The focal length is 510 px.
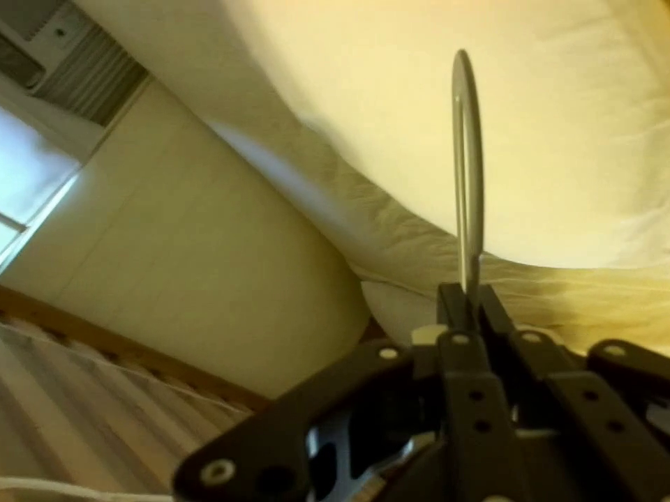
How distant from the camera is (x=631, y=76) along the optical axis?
0.354 meters

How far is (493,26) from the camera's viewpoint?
1.118 feet

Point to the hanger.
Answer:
(476, 182)

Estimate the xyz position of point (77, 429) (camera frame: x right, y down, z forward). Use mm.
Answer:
(-402, 281, 843)

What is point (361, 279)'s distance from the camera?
2214mm

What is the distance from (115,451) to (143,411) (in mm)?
344

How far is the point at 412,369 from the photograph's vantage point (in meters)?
0.120

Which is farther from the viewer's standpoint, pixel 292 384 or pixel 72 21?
pixel 292 384

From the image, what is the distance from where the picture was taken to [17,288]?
144.2 cm

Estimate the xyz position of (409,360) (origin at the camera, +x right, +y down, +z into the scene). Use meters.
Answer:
(0.018, 0.026, 0.119)

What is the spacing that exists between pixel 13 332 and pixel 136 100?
27.50 inches

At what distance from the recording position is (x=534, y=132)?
15.34 inches

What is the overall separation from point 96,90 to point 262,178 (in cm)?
59.3

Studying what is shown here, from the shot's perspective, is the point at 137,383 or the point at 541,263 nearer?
the point at 541,263

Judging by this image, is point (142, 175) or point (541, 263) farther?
point (142, 175)

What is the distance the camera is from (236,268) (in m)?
1.895

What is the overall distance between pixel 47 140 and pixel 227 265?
0.682 m

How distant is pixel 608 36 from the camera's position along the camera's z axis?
0.339m
